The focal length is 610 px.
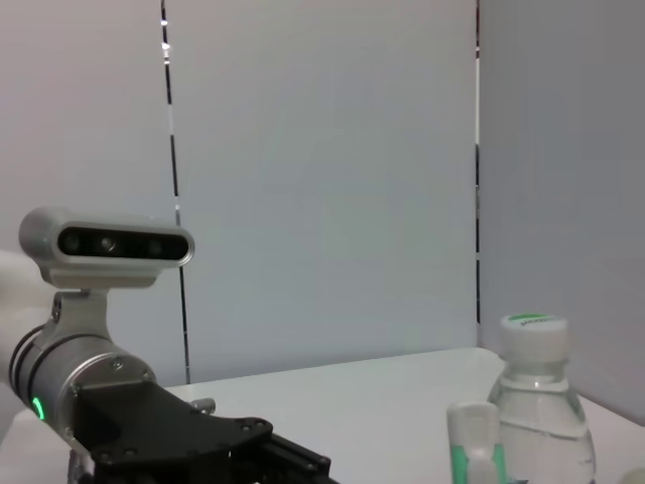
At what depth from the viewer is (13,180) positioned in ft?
2.305

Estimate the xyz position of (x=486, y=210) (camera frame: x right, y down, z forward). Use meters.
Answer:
(0.210, -0.045, 0.819)

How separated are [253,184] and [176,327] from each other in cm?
20.5

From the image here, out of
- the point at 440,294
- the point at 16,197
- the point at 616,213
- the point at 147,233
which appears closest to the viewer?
the point at 147,233

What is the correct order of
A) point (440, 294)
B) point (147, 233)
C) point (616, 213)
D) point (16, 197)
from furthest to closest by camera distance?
point (440, 294)
point (16, 197)
point (616, 213)
point (147, 233)

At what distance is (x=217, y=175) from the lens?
2.480 ft

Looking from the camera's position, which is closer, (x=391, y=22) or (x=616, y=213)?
(x=616, y=213)

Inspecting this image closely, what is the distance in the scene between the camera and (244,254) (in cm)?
77.7

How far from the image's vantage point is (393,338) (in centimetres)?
83.5

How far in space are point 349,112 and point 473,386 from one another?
0.369 metres

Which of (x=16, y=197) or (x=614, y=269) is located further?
(x=16, y=197)

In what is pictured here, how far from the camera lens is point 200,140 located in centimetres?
74.6

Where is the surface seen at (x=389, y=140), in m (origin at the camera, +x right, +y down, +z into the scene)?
(0.079, -0.134, 0.796)

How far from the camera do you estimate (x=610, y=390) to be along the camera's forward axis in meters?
0.626

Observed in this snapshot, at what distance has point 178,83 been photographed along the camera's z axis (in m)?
0.731

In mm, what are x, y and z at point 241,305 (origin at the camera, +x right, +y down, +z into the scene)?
(-113, 79, 785)

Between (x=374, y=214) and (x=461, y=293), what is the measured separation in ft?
0.555

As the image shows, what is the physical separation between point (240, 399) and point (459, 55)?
51.2 cm

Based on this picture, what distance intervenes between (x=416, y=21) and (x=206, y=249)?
1.293 feet

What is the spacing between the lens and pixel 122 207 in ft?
2.410

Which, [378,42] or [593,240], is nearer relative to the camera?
[593,240]

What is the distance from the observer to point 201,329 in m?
0.778

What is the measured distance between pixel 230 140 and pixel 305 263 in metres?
0.183
